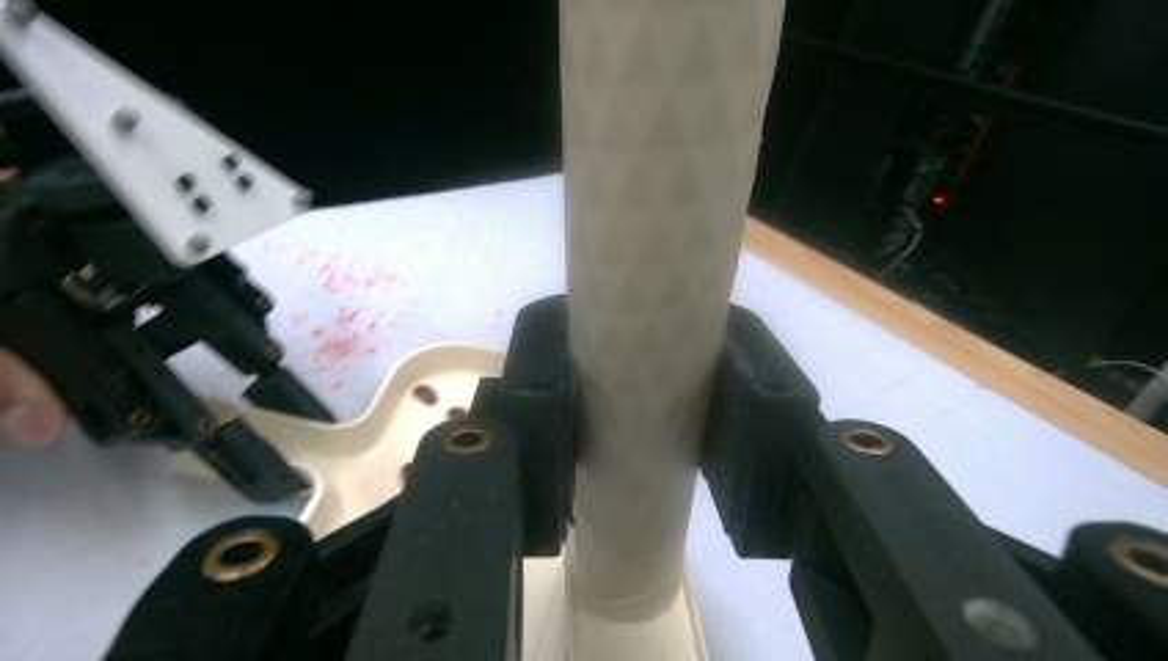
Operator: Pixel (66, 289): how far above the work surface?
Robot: Approx. 9.9 centimeters
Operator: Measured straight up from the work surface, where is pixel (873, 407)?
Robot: Approx. 0.0 centimeters
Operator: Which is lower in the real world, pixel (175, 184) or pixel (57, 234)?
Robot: Pixel (57, 234)
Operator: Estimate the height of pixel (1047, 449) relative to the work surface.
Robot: Approx. 0.0 centimeters
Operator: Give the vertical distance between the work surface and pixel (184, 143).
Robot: Approx. 14.4 centimeters
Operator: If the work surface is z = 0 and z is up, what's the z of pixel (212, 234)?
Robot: Approx. 12.3 centimeters
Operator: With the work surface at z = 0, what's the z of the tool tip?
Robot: Approx. 14.3 centimeters
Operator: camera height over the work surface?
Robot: Approx. 21.1 centimeters
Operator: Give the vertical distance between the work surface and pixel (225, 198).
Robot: Approx. 12.8 centimeters
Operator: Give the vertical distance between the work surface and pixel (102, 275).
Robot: Approx. 10.6 centimeters
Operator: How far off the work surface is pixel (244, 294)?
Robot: Approx. 6.8 centimeters
